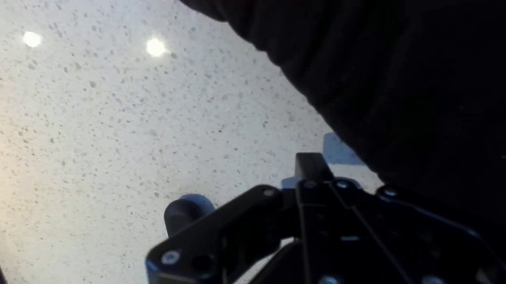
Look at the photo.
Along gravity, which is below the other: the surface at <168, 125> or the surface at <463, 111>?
The surface at <168, 125>.
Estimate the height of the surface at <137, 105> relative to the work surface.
0.000 metres.
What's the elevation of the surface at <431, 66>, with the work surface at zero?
0.045 metres.
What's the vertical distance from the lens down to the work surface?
0.180 metres.
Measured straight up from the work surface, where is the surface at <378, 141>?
0.042 metres.
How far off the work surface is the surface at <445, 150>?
0.046 metres.
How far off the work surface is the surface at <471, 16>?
0.044 metres.
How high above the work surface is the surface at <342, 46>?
0.047 metres.
